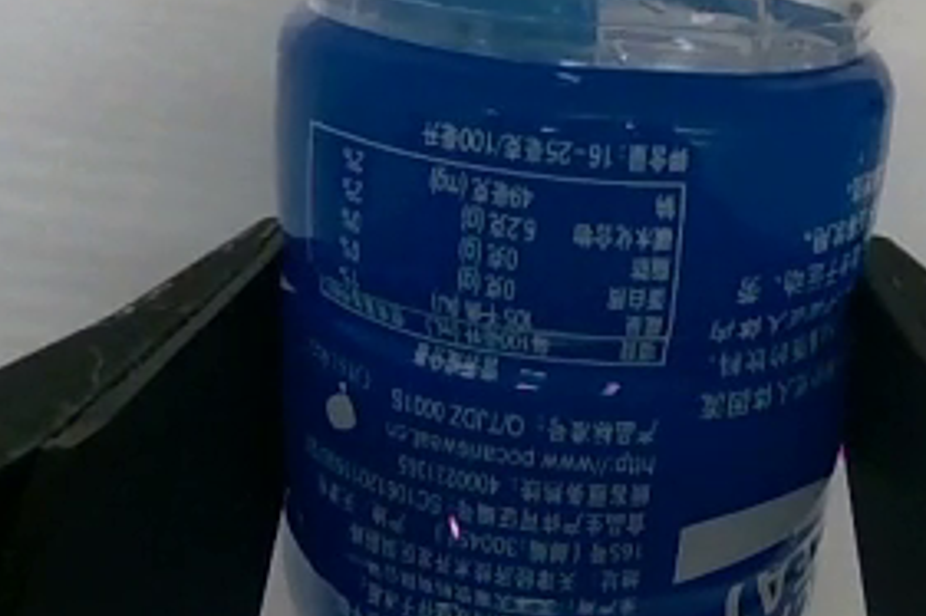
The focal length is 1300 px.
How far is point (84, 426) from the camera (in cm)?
8.9
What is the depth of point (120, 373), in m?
0.099
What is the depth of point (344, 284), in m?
0.118
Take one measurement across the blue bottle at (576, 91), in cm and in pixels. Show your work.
Physical size ≈ 6.0 cm
Endpoints: (277, 72), (889, 112)
Apparent size = √((889 − 277)² + (112 − 72)²) = 613 px
